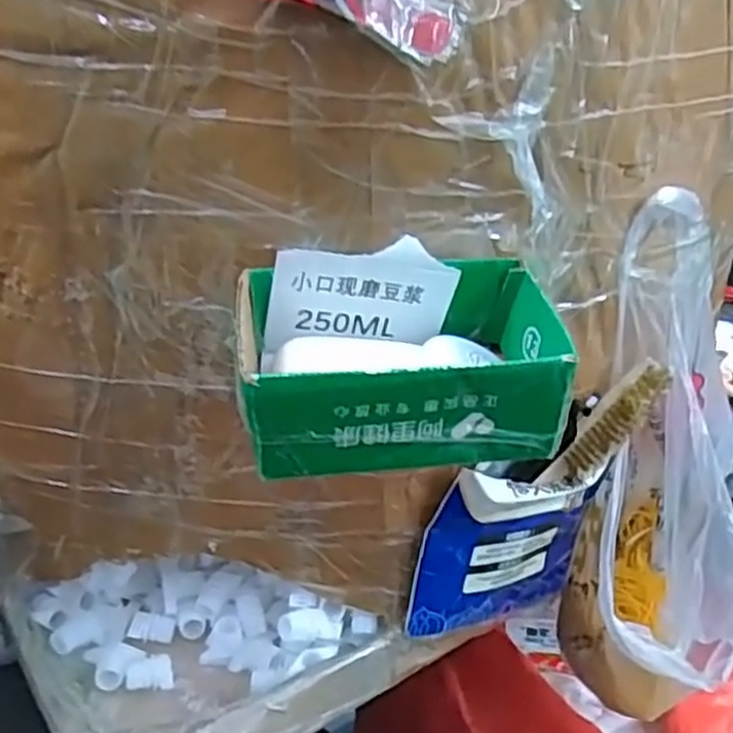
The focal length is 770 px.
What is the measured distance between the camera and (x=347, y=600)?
20.95 inches

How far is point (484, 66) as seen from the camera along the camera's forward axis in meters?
0.374

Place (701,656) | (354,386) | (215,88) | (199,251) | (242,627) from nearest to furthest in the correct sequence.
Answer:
(354,386) → (215,88) → (199,251) → (701,656) → (242,627)

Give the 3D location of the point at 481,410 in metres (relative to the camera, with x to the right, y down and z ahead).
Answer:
(0.053, 0.020, 0.353)

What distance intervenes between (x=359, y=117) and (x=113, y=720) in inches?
15.88

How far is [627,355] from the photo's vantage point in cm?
51.9

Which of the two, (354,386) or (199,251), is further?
(199,251)

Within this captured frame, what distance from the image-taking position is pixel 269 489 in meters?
0.483

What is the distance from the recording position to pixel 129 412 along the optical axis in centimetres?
47.4

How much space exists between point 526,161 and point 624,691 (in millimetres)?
370

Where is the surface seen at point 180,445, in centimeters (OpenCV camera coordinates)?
(-11.5, 4.9, 47.9)

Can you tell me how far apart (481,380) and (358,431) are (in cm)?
6.0

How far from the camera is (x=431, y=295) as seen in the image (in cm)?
39.8

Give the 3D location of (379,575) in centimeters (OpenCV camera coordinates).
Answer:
(0.9, 13.9, 51.7)

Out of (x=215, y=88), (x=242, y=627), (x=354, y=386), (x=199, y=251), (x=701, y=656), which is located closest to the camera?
(x=354, y=386)

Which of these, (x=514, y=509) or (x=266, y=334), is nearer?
(x=266, y=334)

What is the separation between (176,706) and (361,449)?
27.5cm

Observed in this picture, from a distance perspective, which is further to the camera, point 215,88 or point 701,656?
point 701,656

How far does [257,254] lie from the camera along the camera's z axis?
0.404m

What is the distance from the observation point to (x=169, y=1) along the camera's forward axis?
35.5cm

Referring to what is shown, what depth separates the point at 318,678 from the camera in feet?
1.653

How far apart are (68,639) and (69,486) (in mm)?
121

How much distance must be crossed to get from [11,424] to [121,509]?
0.296 ft
